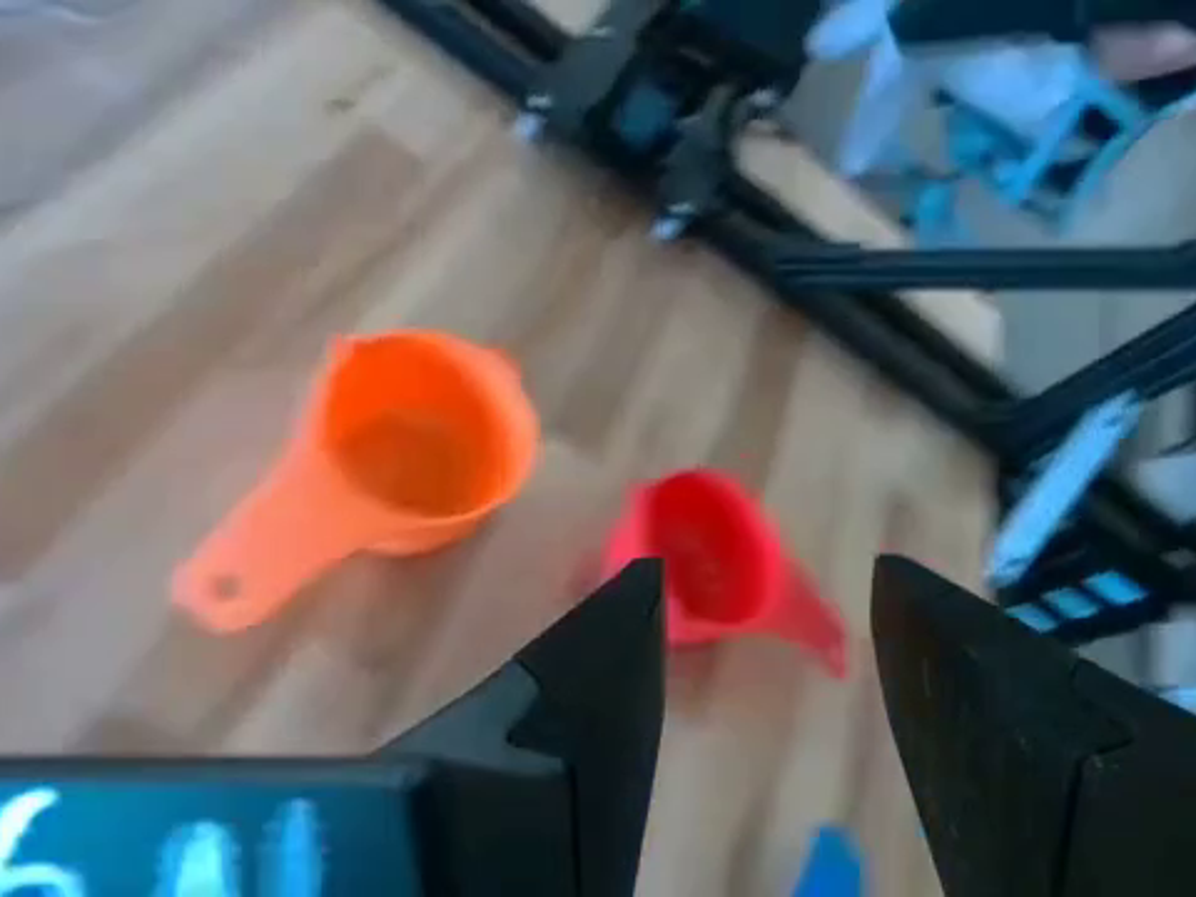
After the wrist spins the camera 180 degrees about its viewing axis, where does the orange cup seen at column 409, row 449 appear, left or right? right
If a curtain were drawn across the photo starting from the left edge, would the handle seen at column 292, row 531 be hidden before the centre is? yes
